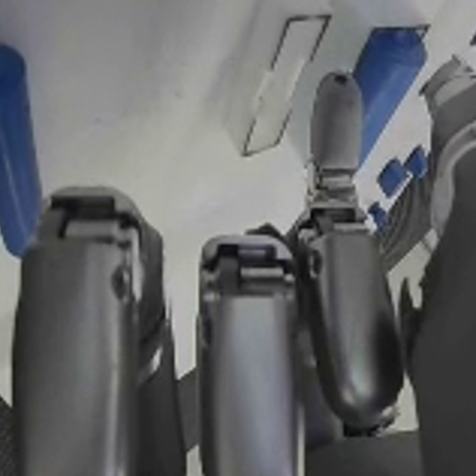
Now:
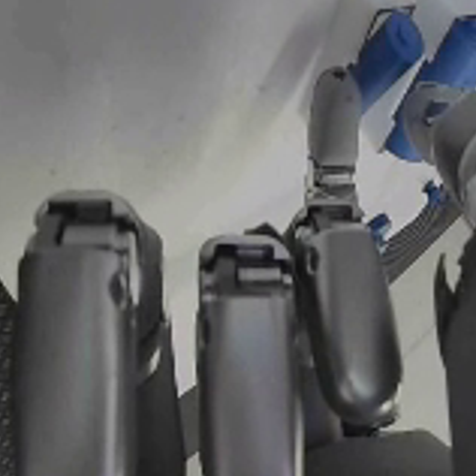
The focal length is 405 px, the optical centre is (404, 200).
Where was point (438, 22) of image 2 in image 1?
[356, 33]
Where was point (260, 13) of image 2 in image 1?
[179, 21]
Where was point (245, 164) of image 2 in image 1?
[172, 170]
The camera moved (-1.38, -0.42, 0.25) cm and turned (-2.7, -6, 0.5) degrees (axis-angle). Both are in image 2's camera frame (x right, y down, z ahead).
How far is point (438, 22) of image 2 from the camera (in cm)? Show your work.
Same point in image 1: (356, 33)
Lens distortion: too large to triangulate
Depth by eye ≈ 13.6 cm
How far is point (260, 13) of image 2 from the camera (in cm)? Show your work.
Same point in image 1: (179, 21)
Lens distortion: too large to triangulate
Depth by eye ≈ 9.7 cm
